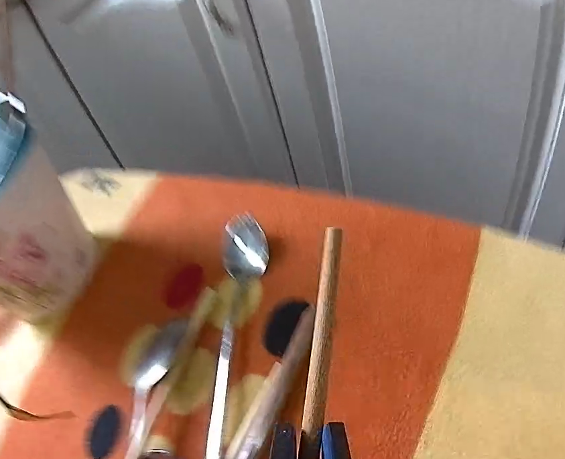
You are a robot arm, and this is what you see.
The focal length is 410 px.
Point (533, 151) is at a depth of 45.0 cm.
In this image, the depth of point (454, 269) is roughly 22.9 cm.
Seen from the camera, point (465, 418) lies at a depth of 17.0 cm.
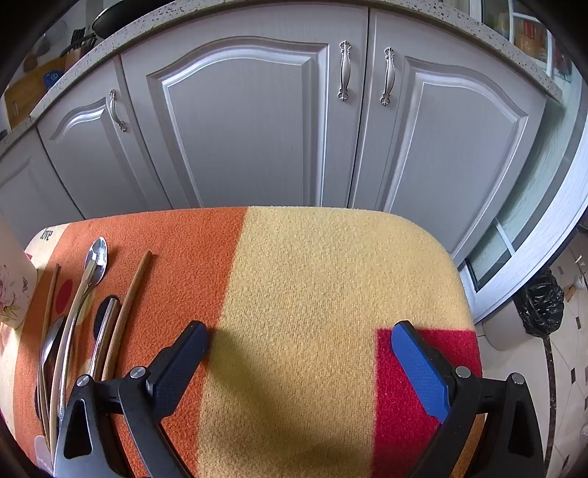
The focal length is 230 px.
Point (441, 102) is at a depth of 26.5 cm.
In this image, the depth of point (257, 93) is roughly 30.1 cm.
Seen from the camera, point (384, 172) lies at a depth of 41.5 cm.
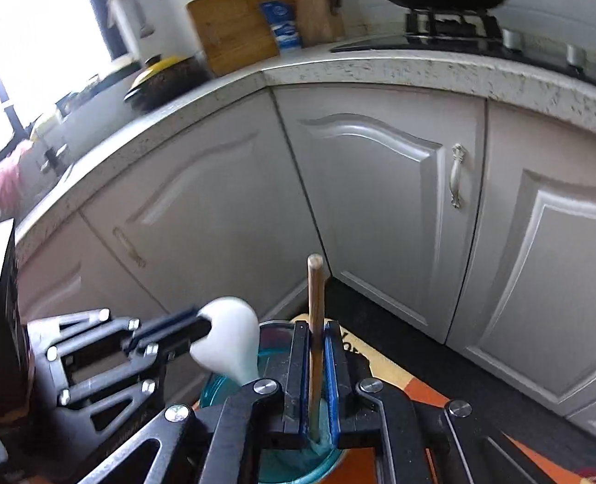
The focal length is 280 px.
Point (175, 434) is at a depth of 5.5 cm.
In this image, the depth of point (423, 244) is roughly 52.7 cm.
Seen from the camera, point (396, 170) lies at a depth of 46.6 cm.
